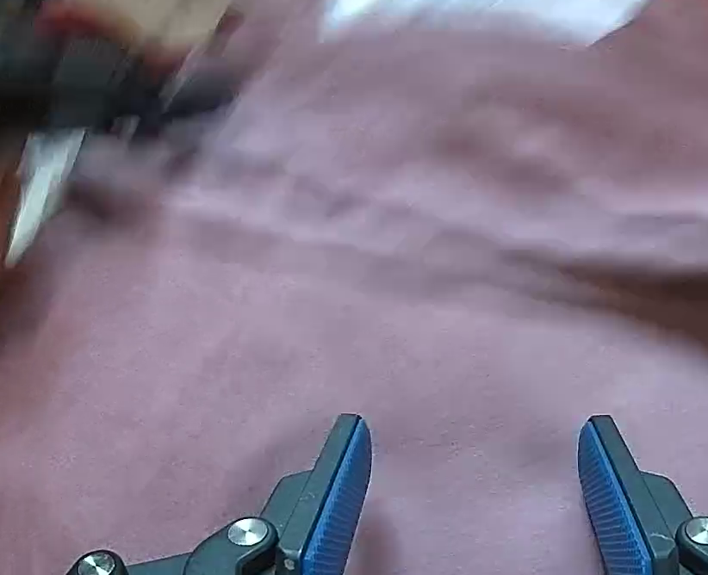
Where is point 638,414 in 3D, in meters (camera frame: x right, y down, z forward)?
(0.069, 0.032, 0.115)

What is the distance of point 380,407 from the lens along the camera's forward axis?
13.8 cm

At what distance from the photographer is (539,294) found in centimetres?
15.3

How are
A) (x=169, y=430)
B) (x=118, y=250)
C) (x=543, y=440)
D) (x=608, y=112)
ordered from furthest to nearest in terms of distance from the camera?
(x=118, y=250) > (x=608, y=112) > (x=169, y=430) > (x=543, y=440)

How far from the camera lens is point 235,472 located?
0.131 meters

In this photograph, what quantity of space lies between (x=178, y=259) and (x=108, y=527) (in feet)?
0.357

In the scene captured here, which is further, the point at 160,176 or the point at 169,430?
the point at 160,176

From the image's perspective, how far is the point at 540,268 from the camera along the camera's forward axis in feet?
0.520

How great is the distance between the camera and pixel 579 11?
0.193 metres

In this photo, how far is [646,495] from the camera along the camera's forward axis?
79 millimetres

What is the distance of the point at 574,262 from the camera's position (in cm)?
15.4

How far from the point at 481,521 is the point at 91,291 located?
0.174m

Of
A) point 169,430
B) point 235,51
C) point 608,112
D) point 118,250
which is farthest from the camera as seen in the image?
point 235,51

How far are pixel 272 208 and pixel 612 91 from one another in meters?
0.145

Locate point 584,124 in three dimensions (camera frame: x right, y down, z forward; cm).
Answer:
(8.7, -6.5, 18.6)

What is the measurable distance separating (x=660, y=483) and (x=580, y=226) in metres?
0.104

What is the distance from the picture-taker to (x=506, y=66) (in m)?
0.202

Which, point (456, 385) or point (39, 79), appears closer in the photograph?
point (456, 385)

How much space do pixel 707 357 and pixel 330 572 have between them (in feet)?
0.367

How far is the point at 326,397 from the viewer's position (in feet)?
0.470

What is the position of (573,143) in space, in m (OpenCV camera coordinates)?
(0.082, -0.056, 0.186)

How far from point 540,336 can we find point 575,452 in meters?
0.037
